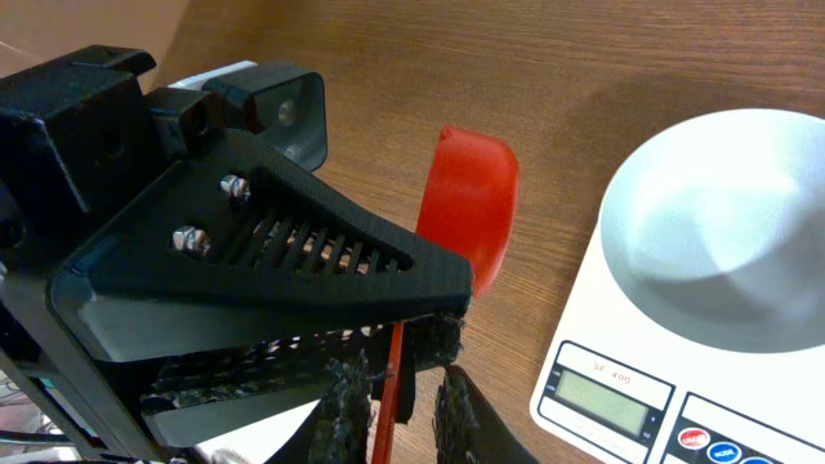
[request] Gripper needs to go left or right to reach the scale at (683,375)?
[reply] right
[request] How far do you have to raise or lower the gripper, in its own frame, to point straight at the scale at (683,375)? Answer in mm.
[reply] down 108
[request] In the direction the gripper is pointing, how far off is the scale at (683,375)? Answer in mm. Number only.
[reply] 116
